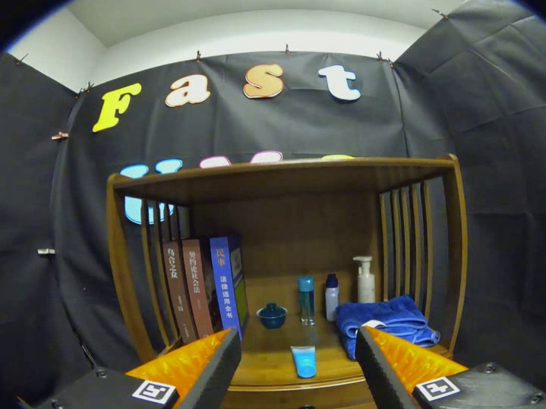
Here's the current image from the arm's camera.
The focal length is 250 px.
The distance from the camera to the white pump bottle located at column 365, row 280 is 54.1 cm.
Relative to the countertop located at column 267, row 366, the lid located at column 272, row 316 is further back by 16.0 cm.
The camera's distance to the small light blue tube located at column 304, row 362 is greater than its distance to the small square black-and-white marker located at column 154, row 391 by 28.3 cm.
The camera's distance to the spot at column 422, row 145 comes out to 100.0 cm.
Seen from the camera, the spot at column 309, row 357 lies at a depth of 35.2 cm.
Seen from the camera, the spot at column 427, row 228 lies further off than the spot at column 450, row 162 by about 7.8 cm.
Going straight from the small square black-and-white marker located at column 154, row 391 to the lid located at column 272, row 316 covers 51.2 cm.
